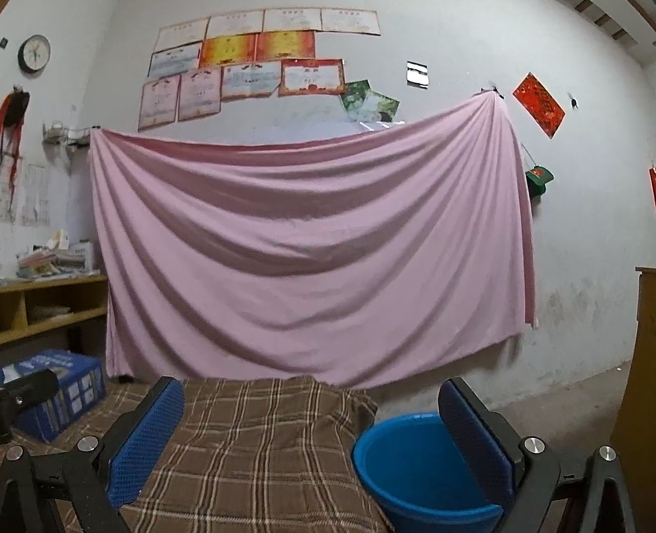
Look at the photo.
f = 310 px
- Between the spot at (341, 205) and the blue plastic bucket at (419, 471), what's closest to the camera?
A. the spot at (341, 205) B. the blue plastic bucket at (419, 471)
- B
- So how far is the spot at (341, 205) from the blue plastic bucket at (419, 471)?
A. 900 mm B. 454 mm
- A
- Is the spot at (480, 83) nearer than 2700 mm to the camera or not?
A. Yes B. No
- A
- I need to know if the spot at (526, 225) is closer than 500 mm to the camera.
A. No B. Yes
- A
- How much distance separates the camera from the spot at (187, 44)?
A. 2284 mm B. 1101 mm
- B
- Compute the depth of the spot at (443, 144) in camera coordinates.
A. 1148 mm B. 670 mm
- A
